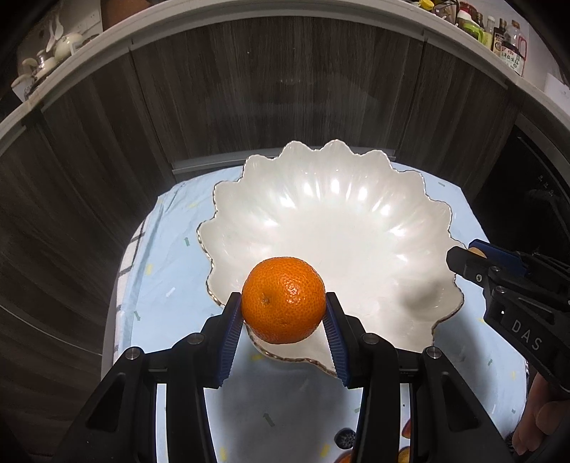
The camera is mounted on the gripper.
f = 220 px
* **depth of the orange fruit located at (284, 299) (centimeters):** 10
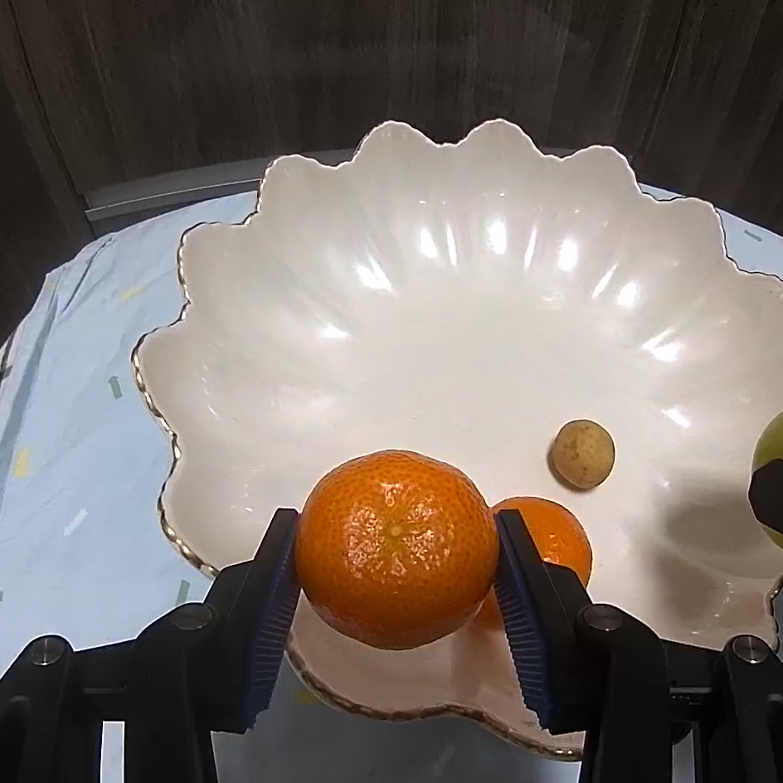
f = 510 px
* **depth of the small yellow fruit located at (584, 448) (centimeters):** 19
